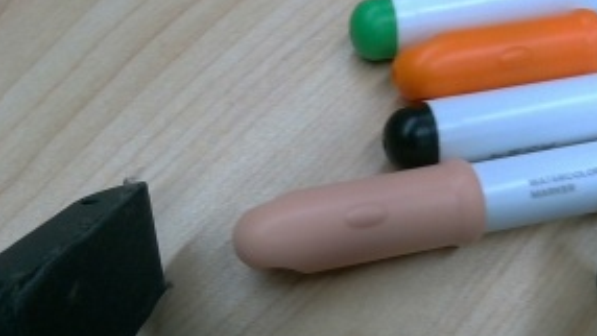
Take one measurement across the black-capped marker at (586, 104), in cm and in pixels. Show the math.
Physical span ≈ 1.4 cm
Opposite edges: (582, 77), (592, 139)
Span in pixels = sqrt((592 - 582)^2 + (139 - 77)^2) = 63 px
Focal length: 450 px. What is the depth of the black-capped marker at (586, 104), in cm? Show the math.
Depth = focal length * physical span / span in pixels = 450 * 1.4 / 63 = 10.0 cm
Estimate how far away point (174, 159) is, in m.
0.10
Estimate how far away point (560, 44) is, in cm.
9.9
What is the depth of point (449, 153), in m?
0.09
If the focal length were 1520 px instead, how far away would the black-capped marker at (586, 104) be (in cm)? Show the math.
Depth = focal length * physical span / span in pixels = 1520 * 1.4 / 63 = 33.8 cm
